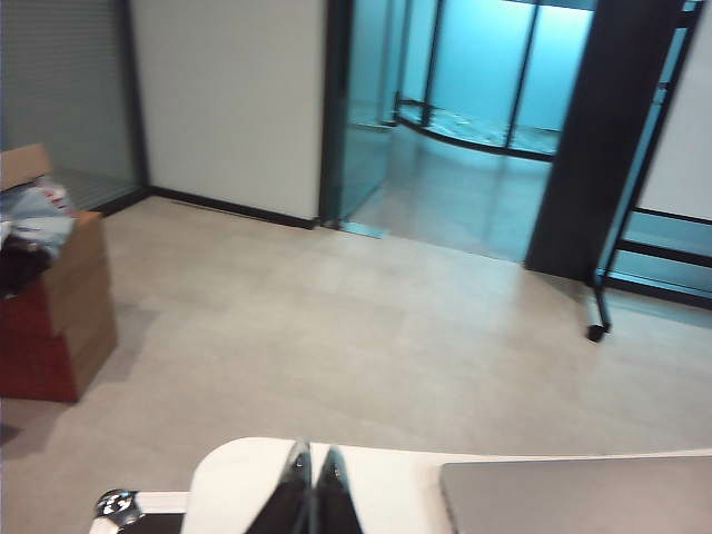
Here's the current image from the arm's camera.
In this picture, how far from the camera is point (x=530, y=292), in metres? Tell me briefly.
2.22 m or so.
In this picture, how far from the camera is point (x=78, y=325), in metres? Tell me briefly.
1.36 m or so.
In this picture, how far from the camera is point (x=268, y=280), in metres? Tell me briefly.
2.08 m or so.
